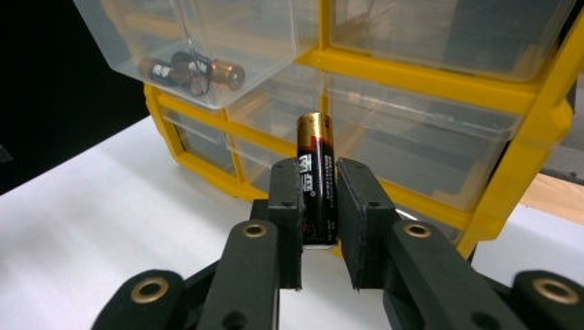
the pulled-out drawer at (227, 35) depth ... 5.5 in
